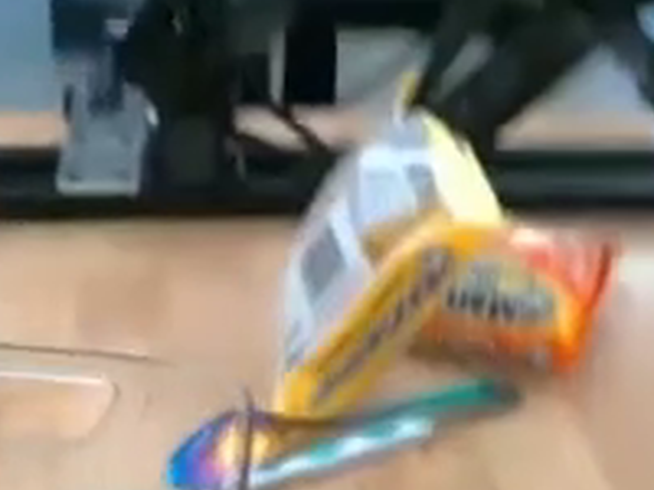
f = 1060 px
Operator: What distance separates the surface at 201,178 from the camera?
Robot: 0.644 m
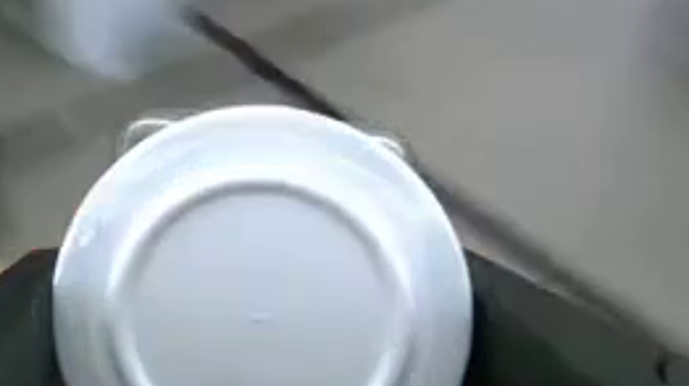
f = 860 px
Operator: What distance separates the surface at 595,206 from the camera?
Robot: 1.716 m
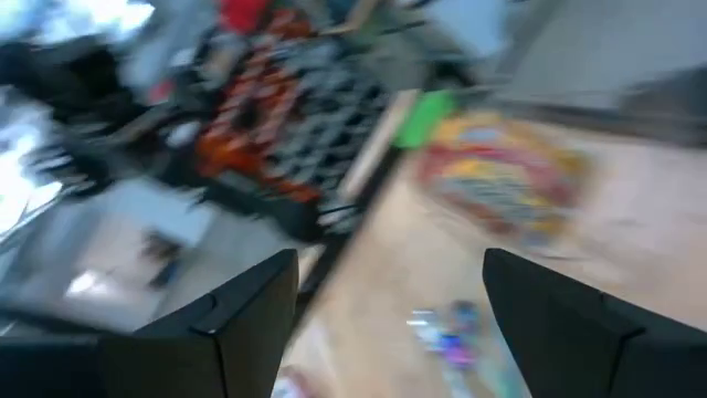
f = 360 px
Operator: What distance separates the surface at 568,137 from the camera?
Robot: 0.431 m
